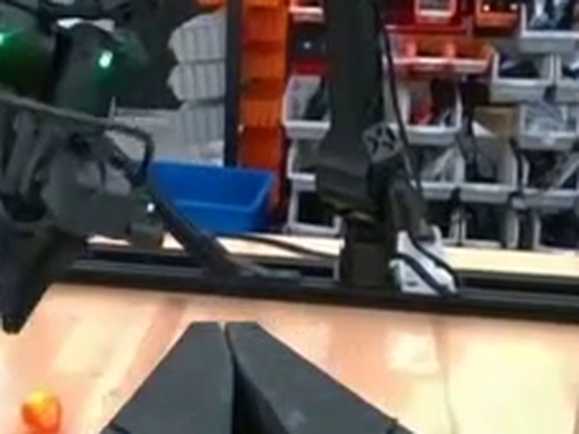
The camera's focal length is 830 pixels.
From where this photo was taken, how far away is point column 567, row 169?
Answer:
243.3 cm
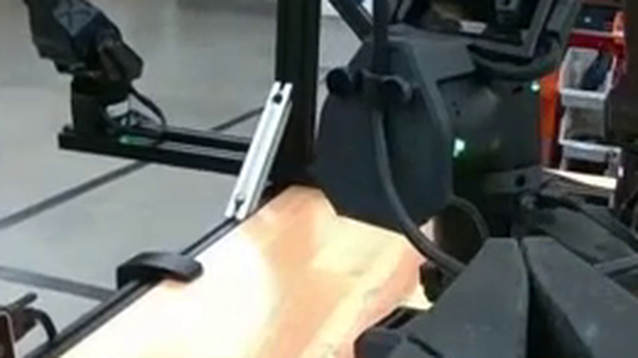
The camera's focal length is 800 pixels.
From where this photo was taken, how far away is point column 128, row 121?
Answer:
94.0 cm
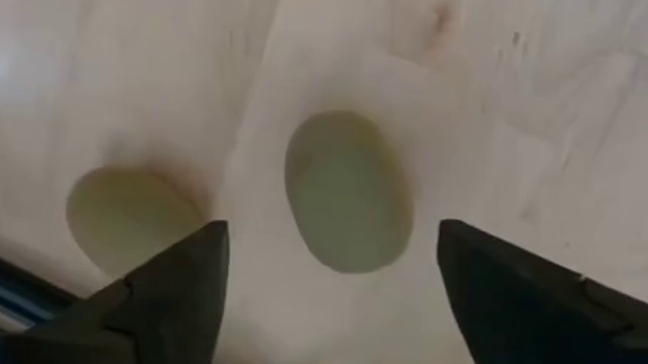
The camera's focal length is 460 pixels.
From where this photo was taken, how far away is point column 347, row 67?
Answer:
22.2 cm
